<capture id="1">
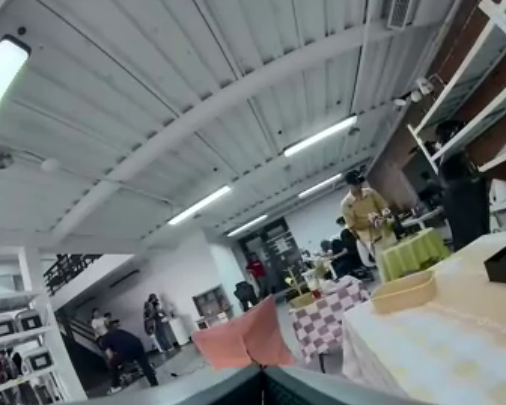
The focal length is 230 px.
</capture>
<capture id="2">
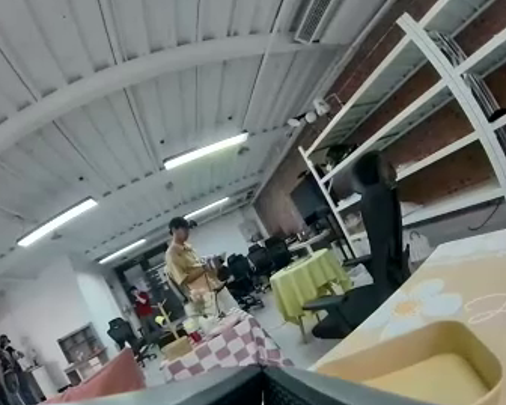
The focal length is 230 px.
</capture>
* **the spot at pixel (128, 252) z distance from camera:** 4.78m.
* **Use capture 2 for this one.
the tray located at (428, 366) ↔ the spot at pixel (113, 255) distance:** 5.58m.
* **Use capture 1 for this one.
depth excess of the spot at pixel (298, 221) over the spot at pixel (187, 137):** 2.22m.
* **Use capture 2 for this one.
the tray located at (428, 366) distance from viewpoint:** 0.15m.
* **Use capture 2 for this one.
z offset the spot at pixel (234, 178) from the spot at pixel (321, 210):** 1.79m.
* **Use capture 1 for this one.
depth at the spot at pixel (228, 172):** 4.03m.
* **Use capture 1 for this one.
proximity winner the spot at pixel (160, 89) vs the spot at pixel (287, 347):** The spot at pixel (287, 347).
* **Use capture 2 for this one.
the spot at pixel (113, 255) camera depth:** 4.57m.
